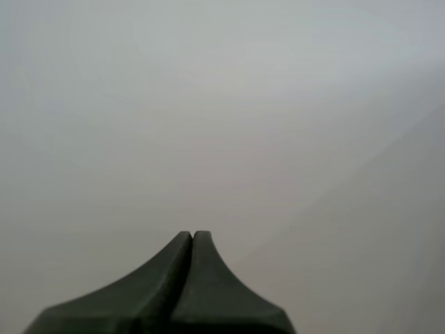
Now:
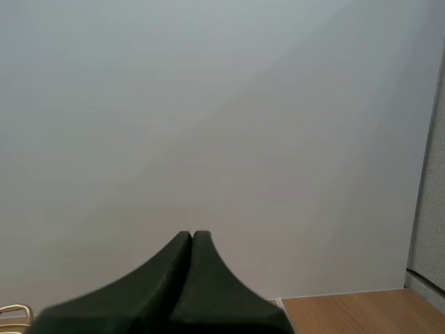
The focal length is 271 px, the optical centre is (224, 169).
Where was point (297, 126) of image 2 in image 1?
[335, 269]
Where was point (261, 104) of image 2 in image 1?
[295, 246]
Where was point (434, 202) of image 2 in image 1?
out of view
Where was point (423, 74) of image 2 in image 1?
out of view
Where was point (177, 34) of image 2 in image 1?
[205, 179]
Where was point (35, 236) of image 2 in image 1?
out of view
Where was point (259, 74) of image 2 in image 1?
[292, 216]
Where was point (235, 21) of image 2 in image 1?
[266, 165]
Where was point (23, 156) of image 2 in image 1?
[41, 301]
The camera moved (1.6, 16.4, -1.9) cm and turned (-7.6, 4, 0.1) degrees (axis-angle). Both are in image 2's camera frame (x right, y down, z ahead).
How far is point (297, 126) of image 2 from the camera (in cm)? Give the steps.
Same point in image 1: (335, 269)
Lens distortion: small
Without the rotation = (335, 269) rotated by (7.6, -4, -0.1) degrees = (310, 228)
Disparity in y = 228 - 126 = 102 px
Pixels from centre = 228 - 169 = 59 px
Depth = (focal length · move down - pixels from centre · move ahead) / disparity = (271 · 16.4 - 59 · (-1.9)) / 102 = (4444.4 - (-112.1)) / 102 = 4556.5 / 102 = 44.7 cm
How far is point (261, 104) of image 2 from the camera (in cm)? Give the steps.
Same point in image 1: (295, 246)
Lens distortion: small
Without the rotation = (295, 246) rotated by (7.6, -4, -0.1) degrees = (274, 207)
Disparity in y = 207 - 104 = 103 px
Pixels from centre = 207 - 169 = 38 px
Depth = (focal length · move down - pixels from centre · move ahead) / disparity = (271 · 16.4 - 38 · (-1.9)) / 103 = (4444.4 - (-72.2)) / 103 = 4516.6 / 103 = 43.9 cm
